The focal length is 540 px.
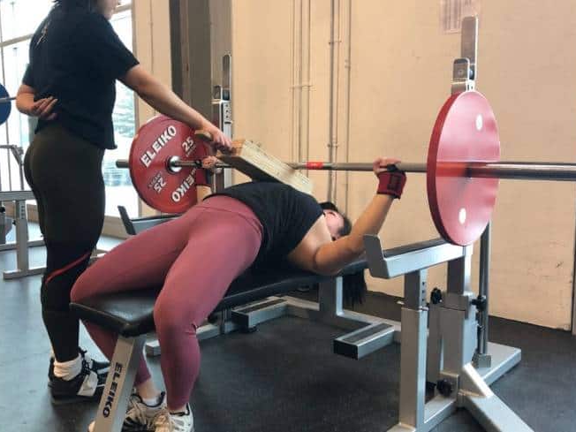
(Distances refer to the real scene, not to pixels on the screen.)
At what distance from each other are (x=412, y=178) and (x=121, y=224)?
10.2ft

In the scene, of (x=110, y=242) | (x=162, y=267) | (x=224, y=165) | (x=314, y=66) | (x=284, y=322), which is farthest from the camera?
(x=110, y=242)

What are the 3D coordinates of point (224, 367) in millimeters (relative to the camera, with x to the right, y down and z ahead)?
(-251, 600, 2125)

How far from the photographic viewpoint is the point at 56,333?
177 cm

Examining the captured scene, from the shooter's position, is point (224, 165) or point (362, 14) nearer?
point (224, 165)

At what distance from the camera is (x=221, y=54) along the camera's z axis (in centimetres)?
263

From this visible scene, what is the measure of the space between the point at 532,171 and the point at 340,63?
1.99 metres

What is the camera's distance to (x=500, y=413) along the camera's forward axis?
167 centimetres

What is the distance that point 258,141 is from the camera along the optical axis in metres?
3.66

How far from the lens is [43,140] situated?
1.68m

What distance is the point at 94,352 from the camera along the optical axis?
91.2 inches

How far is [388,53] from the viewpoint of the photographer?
9.71ft

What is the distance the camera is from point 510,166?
4.61ft

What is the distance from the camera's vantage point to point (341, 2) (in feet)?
10.2

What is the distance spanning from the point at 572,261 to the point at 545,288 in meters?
0.17

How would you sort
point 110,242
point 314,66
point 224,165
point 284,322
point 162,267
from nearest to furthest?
point 162,267 → point 224,165 → point 284,322 → point 314,66 → point 110,242

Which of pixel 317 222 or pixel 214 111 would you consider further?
pixel 214 111

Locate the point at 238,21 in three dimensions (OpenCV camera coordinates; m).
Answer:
(-0.34, -1.32, 3.63)

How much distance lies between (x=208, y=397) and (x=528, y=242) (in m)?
1.68

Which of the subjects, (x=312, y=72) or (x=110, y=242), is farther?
(x=110, y=242)

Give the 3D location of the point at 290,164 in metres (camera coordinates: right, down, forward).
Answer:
(0.01, -0.21, 2.19)

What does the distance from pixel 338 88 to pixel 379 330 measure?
4.93 ft

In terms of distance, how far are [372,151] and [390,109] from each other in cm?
26
